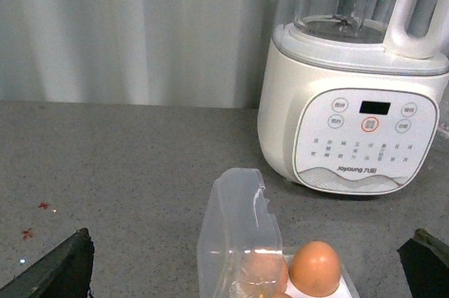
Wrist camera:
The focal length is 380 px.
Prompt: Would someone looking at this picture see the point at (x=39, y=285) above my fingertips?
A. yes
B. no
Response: B

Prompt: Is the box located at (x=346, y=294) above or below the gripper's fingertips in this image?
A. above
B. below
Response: B

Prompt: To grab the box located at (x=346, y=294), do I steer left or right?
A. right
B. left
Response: A

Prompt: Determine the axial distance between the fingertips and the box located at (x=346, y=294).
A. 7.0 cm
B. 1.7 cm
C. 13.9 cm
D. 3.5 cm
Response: C

